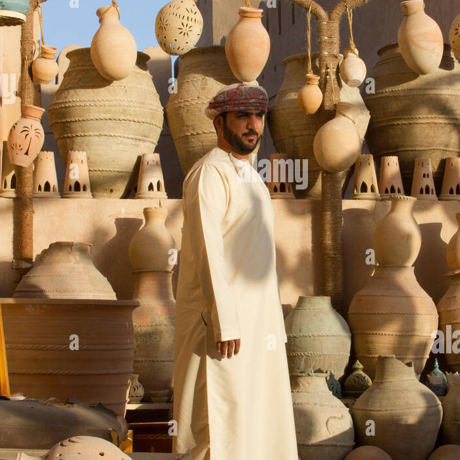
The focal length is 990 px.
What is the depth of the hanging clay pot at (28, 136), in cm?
596.1
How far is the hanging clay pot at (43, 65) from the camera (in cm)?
641.8
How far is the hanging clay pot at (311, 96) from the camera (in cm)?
670.5
